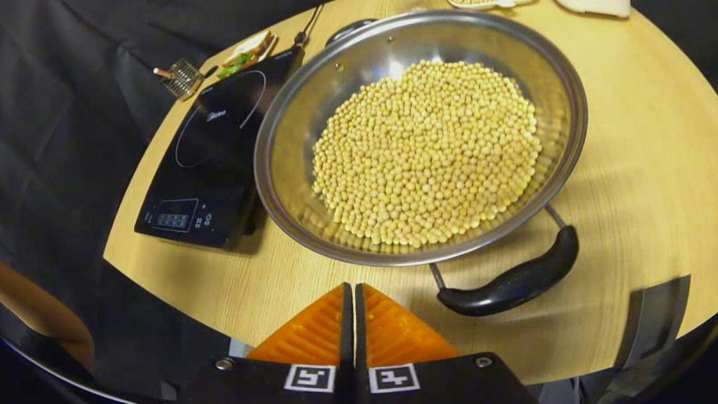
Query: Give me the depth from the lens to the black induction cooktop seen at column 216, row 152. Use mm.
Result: Roughly 335 mm
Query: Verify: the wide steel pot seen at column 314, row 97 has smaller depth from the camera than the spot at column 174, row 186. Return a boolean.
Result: True
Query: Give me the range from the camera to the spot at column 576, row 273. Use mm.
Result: Roughly 153 mm
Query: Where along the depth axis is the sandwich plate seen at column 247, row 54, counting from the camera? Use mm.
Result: Roughly 465 mm
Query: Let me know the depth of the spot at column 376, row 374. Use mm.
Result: Roughly 68 mm
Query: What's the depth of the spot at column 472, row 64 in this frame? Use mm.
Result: Roughly 236 mm
